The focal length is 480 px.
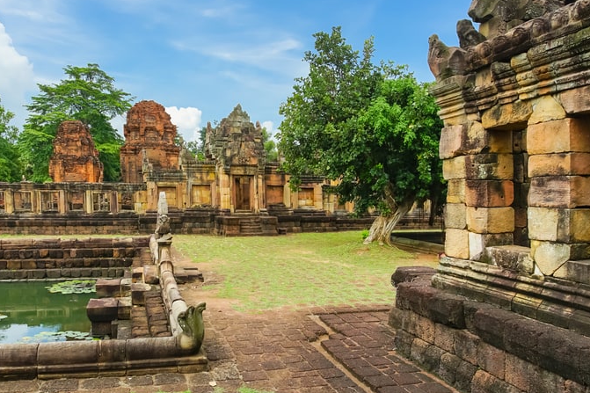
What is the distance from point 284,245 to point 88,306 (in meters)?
8.63

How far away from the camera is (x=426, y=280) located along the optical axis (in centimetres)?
582

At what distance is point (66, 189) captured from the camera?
20206 mm

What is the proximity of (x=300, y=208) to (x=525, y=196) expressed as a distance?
1612 centimetres

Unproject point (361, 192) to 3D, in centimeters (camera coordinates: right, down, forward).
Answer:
(189, -12, 1414)

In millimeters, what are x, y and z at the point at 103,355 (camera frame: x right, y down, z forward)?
(-1924, 1590, 4775)

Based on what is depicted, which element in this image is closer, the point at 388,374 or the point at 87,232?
the point at 388,374

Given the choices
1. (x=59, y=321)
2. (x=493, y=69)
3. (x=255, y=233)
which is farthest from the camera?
(x=255, y=233)

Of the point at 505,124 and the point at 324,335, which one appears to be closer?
the point at 505,124

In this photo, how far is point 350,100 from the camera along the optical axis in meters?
14.3

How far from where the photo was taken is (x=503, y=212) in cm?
493

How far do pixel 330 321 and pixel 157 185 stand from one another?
15.3m

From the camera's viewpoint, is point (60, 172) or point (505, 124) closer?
point (505, 124)

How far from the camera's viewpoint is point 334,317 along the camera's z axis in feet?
22.8

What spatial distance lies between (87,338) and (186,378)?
480 cm

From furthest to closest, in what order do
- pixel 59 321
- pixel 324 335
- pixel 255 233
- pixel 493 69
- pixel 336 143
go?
1. pixel 255 233
2. pixel 336 143
3. pixel 59 321
4. pixel 324 335
5. pixel 493 69

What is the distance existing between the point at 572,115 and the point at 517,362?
1.94 metres

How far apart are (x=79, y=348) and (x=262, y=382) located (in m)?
1.86

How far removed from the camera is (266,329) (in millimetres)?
6499

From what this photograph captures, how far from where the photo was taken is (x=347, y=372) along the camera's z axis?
5.07 meters

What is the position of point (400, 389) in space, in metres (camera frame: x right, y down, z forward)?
(0.92, 1.70, 4.52)

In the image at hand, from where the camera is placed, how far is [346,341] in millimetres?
5909

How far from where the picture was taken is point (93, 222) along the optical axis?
19647mm
